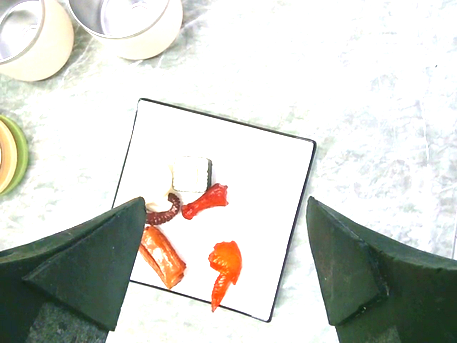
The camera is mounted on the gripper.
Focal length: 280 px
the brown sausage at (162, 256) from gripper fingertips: 20.5 cm
